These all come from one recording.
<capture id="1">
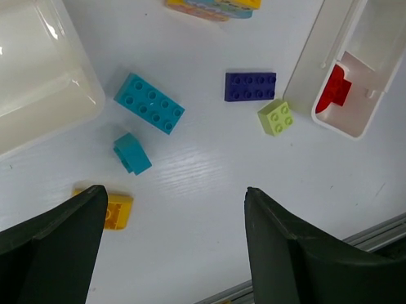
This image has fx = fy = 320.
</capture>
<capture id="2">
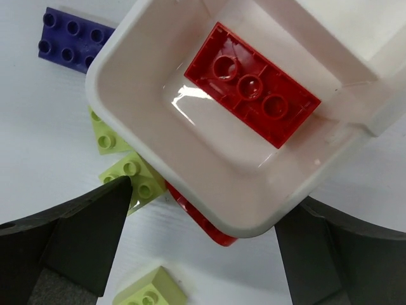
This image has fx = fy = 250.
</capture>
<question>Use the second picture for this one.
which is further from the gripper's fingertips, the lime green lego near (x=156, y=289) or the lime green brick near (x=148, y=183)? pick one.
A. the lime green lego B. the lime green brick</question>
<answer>A.</answer>
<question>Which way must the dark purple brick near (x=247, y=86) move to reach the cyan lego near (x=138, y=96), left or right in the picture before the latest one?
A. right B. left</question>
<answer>B.</answer>
